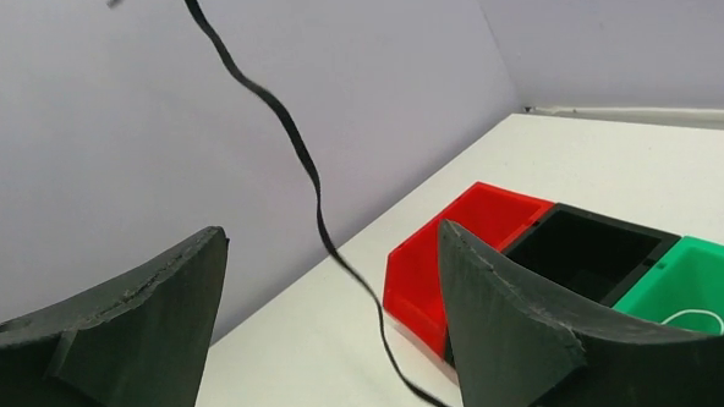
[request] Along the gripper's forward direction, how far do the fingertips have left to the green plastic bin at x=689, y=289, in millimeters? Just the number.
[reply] 73
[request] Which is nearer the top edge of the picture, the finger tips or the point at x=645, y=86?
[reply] The point at x=645, y=86
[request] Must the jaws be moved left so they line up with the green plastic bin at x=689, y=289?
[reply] No
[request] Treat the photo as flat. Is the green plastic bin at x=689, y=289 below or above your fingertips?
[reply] Below
